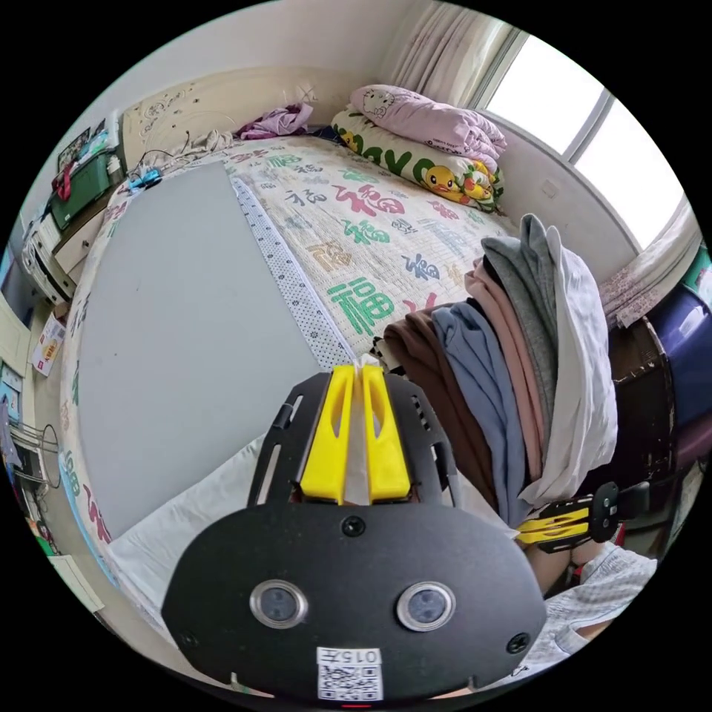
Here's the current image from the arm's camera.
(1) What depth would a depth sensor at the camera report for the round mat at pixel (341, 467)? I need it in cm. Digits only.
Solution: Round mat not visible
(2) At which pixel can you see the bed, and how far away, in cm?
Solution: (186, 297), 33.2 centimeters
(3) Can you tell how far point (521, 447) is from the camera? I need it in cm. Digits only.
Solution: 28.3
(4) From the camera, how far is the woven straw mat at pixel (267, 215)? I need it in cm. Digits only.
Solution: Woven straw mat not visible
